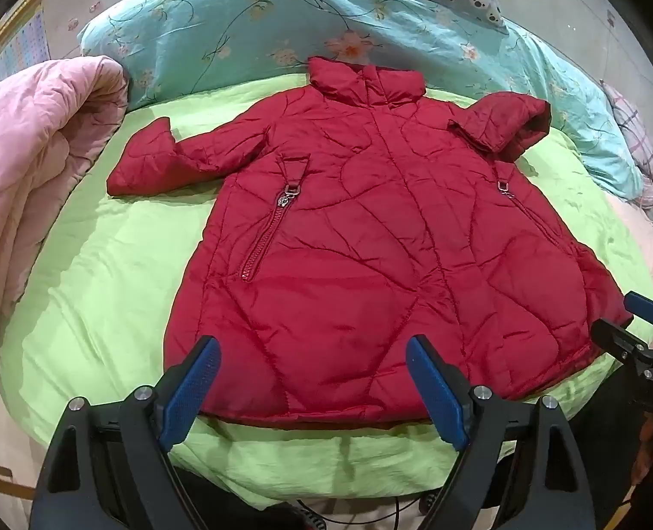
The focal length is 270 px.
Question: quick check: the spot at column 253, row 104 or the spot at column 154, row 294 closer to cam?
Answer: the spot at column 154, row 294

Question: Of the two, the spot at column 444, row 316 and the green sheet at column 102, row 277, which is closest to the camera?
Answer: the spot at column 444, row 316

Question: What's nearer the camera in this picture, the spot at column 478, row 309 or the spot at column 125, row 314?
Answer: the spot at column 478, row 309

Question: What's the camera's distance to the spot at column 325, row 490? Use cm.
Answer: 15.7 centimetres

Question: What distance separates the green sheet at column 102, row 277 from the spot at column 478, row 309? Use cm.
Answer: 45.0 centimetres

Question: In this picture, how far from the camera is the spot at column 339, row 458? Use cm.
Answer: 17.3 centimetres

